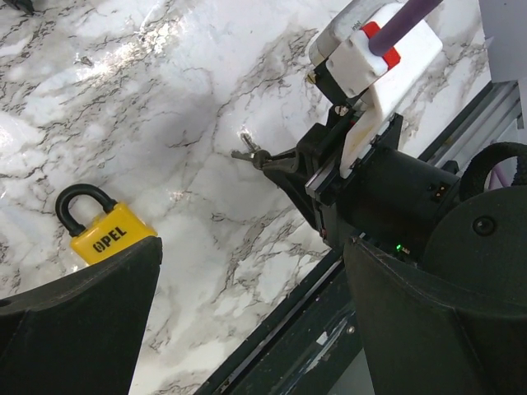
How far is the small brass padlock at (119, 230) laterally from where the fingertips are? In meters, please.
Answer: Left 0.092 meters.
